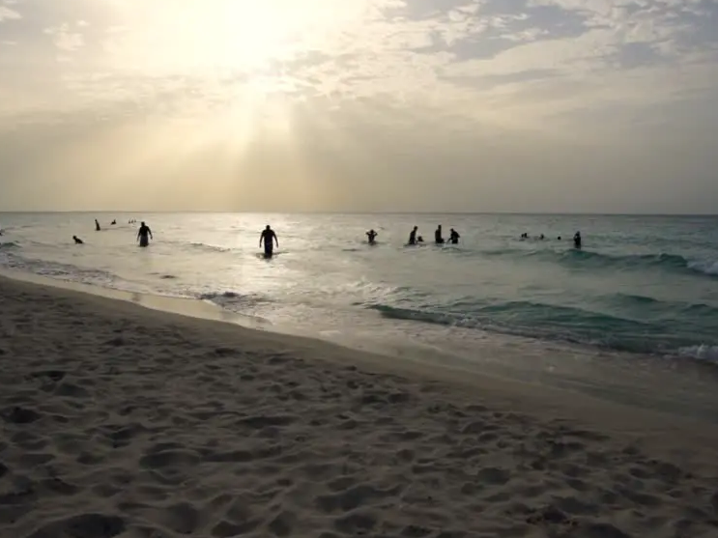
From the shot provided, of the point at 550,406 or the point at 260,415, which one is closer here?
the point at 260,415

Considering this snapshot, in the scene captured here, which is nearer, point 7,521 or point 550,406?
point 7,521

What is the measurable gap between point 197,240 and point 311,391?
182ft

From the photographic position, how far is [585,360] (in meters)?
11.2

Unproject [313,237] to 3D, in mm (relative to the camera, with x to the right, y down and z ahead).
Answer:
(-5711, -3980, 69617)

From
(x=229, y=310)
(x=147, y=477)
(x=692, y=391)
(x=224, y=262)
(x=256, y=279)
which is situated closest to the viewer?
(x=147, y=477)

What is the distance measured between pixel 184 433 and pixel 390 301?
508 inches

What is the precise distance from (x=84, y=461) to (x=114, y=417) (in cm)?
113

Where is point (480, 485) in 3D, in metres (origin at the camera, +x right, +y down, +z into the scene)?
(1.07, 1.91, 5.07)

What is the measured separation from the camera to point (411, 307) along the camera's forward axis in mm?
17151

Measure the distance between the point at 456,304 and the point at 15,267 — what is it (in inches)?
810

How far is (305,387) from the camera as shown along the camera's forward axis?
7.79 meters

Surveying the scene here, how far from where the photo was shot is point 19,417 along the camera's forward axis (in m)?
5.69

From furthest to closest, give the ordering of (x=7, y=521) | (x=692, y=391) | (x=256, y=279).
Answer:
(x=256, y=279) → (x=692, y=391) → (x=7, y=521)

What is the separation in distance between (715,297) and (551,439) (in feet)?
59.5

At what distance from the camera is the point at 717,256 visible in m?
41.3

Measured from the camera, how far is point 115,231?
7017cm

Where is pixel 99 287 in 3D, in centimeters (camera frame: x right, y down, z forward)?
(-913, 64, 1954)

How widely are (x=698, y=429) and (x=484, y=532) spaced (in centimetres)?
457

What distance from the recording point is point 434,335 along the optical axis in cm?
1328

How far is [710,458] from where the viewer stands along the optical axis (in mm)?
6220

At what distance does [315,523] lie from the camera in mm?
4224
